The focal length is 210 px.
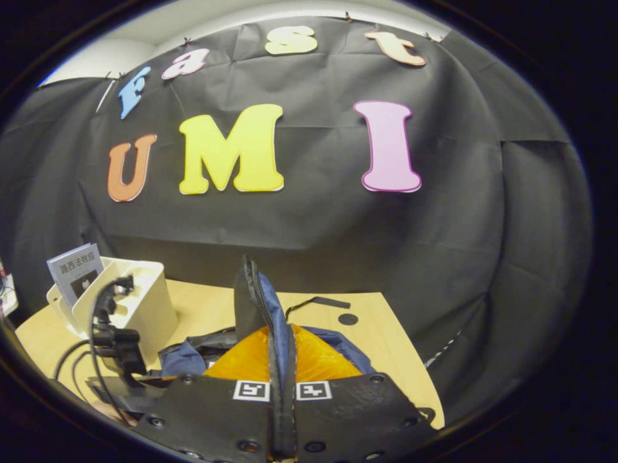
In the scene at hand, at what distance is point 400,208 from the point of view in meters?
0.536

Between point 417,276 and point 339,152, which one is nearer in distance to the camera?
point 339,152

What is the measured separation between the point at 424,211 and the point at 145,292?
27.65 inches

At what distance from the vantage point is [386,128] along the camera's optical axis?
0.473 meters

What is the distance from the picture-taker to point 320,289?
656 millimetres

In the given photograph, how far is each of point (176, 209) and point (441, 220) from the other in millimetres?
824

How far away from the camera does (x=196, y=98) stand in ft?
1.718

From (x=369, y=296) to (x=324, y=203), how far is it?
0.374m

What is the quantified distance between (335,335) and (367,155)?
49.7cm

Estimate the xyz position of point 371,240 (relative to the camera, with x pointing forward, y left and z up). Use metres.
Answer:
(0.579, -0.176, -0.026)

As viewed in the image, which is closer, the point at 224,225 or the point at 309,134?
the point at 309,134

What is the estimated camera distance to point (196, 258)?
63.6 centimetres

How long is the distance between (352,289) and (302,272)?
0.592ft

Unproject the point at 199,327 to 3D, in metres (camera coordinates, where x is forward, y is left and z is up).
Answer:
(0.438, 0.275, -0.279)

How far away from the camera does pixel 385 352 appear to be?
393mm

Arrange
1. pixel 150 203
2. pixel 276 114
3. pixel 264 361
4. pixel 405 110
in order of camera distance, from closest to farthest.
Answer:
pixel 264 361 < pixel 405 110 < pixel 276 114 < pixel 150 203

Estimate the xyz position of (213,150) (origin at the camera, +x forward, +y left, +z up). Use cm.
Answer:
(55.7, 27.8, 28.9)

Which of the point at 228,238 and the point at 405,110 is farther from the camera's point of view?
the point at 228,238

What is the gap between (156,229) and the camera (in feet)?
2.031

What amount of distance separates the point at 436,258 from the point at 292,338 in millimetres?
601

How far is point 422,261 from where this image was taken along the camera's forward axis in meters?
0.572

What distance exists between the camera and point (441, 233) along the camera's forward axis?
538 mm

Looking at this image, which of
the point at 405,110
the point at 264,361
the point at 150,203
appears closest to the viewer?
the point at 264,361
